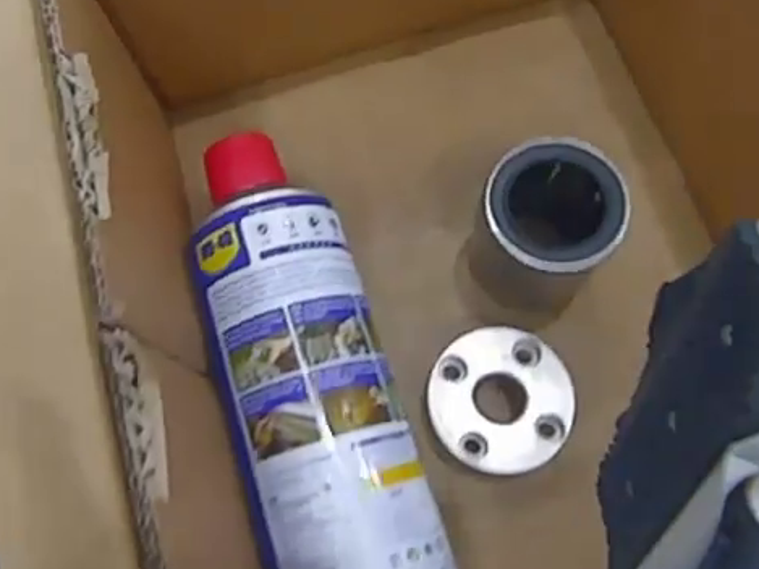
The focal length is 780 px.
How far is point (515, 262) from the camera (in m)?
0.28
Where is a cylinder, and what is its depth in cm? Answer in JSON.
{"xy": [552, 217], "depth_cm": 29.8}
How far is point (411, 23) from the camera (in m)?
0.37
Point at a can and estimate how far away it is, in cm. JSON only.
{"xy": [351, 537], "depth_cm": 25.3}
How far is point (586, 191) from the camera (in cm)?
28.2
